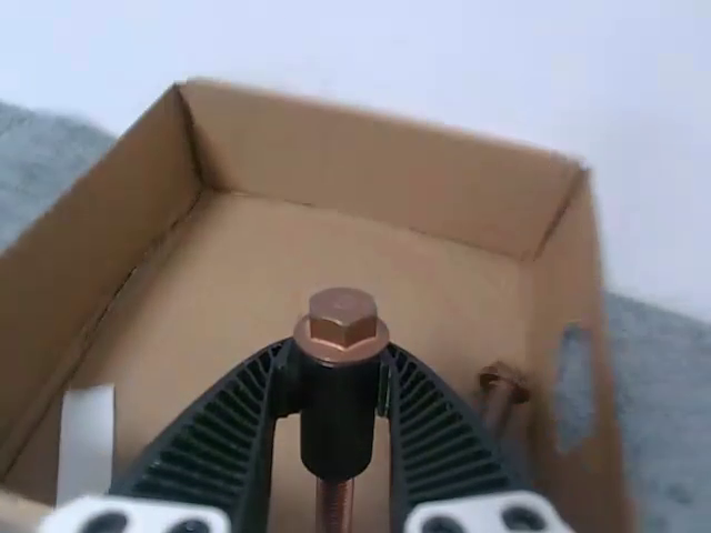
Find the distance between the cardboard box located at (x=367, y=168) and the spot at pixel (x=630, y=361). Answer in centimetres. 16.1
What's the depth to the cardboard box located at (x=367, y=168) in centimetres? 25.7
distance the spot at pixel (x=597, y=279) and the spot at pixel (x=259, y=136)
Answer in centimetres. 17.1
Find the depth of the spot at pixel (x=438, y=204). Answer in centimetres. 26.3
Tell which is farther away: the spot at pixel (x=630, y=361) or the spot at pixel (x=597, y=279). spot at pixel (x=630, y=361)
